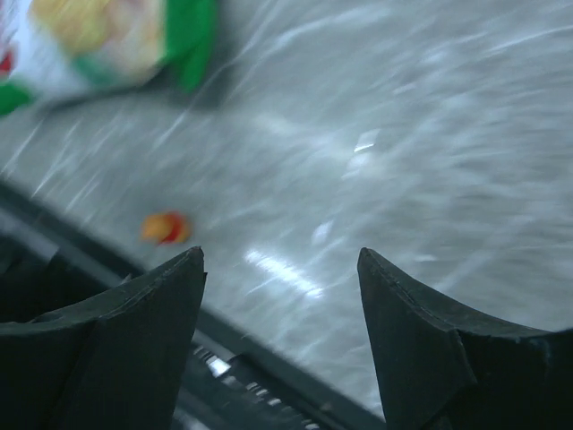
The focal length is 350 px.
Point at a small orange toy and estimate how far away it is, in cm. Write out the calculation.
Location: (167, 227)
Edges: (165, 212), (166, 243)
Span in the image = √((166 - 165)² + (243 - 212)²) = 31 px
True span ≈ 2.8 cm
Depth = focal length × true span / span in the image = 350 × 2.8 / 31 = 31.6 cm
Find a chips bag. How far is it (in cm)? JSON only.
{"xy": [66, 49], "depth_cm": 30.0}
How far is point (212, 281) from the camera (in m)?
0.34
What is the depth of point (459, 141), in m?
0.28
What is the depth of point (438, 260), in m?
0.28
